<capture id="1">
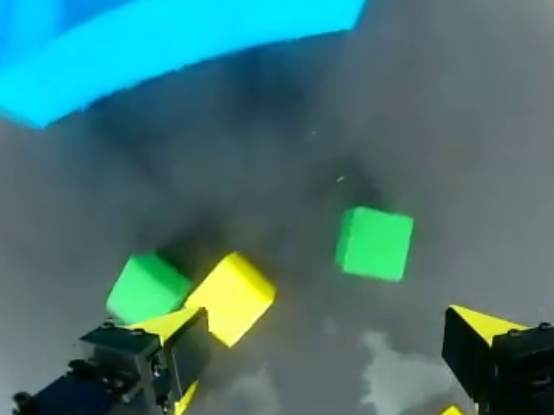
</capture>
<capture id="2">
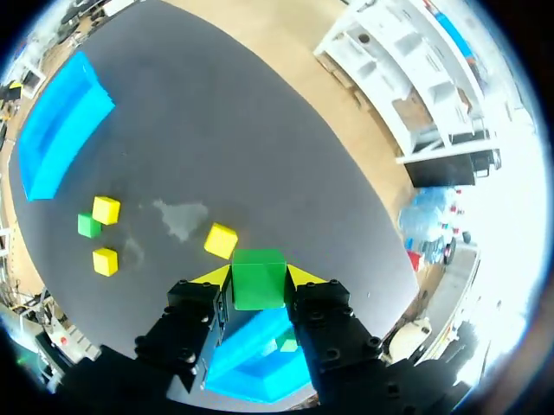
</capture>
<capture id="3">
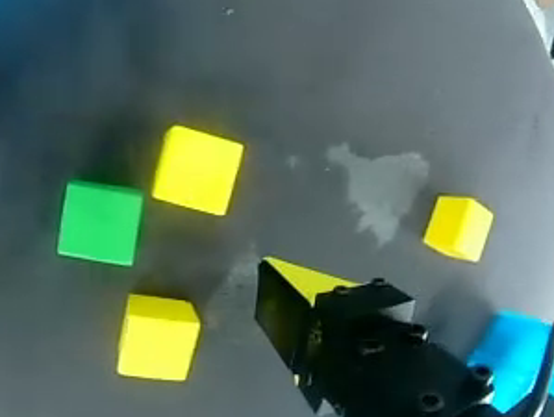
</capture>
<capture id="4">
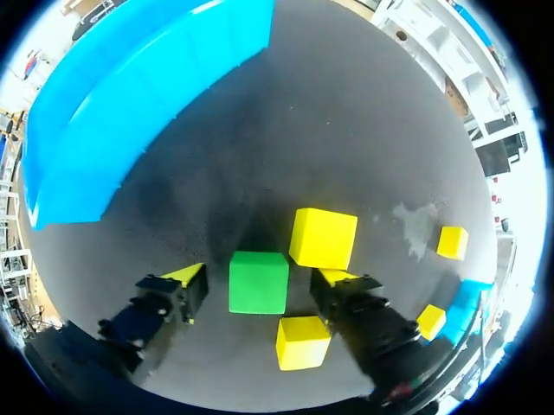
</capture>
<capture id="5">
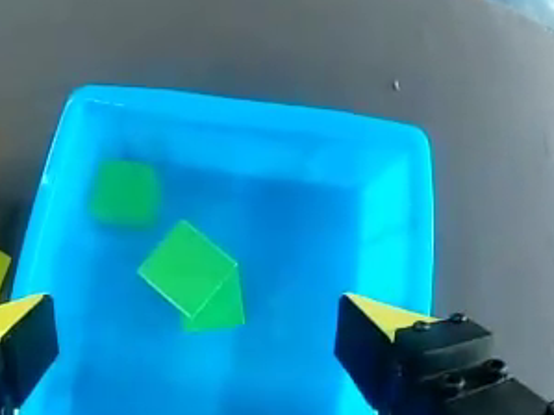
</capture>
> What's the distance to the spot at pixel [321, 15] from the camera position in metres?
I'd say 0.268 m.
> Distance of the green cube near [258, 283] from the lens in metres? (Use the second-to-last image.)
Approximately 0.082 m.
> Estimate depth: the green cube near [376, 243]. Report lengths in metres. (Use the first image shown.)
Roughly 0.140 m from the viewpoint.
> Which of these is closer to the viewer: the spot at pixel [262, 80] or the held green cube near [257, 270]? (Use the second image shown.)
The held green cube near [257, 270] is in front.
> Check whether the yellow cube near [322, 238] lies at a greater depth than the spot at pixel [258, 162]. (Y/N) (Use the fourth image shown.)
N
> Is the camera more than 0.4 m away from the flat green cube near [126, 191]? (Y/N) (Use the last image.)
N
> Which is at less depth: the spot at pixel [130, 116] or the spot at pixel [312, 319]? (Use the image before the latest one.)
The spot at pixel [130, 116], it seems.
